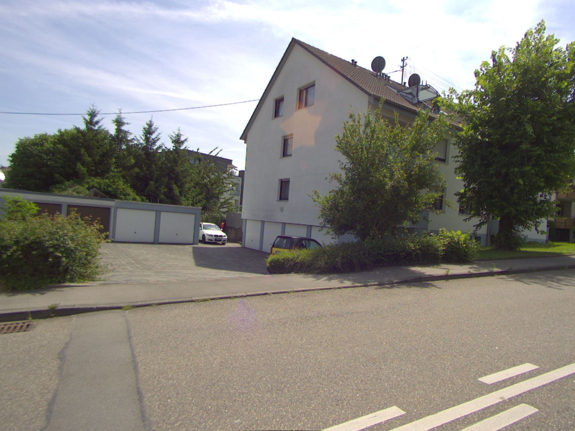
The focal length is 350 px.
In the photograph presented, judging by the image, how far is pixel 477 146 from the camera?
15.4 meters

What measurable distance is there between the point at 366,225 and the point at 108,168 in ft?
73.8

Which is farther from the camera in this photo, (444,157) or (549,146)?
(444,157)

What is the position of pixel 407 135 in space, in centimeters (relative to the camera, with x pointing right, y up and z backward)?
(365, 232, -1076)

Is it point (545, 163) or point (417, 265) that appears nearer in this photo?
point (417, 265)

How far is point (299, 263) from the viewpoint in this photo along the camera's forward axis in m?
9.78

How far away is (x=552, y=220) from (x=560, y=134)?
22734 millimetres

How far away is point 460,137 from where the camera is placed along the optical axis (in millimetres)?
15870

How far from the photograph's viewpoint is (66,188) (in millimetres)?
22627

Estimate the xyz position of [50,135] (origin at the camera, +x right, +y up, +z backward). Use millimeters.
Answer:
(-17752, 5764, -26445)

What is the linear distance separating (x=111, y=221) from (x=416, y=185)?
1838cm

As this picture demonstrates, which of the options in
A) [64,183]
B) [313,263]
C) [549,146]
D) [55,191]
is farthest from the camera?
[64,183]

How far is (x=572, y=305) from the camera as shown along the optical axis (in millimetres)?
6231

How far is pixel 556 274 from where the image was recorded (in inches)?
386

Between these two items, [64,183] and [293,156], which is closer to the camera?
[293,156]

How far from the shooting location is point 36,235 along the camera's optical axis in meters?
6.38

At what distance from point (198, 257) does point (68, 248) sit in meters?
10.0

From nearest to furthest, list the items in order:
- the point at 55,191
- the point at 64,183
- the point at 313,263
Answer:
1. the point at 313,263
2. the point at 55,191
3. the point at 64,183

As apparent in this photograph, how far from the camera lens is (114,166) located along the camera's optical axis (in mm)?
27095

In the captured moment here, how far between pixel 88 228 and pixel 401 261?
814 cm

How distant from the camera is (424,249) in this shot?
1106cm

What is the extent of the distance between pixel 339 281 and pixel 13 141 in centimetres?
2727

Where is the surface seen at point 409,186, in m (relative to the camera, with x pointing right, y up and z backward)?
(3.45, 0.80, -10.05)
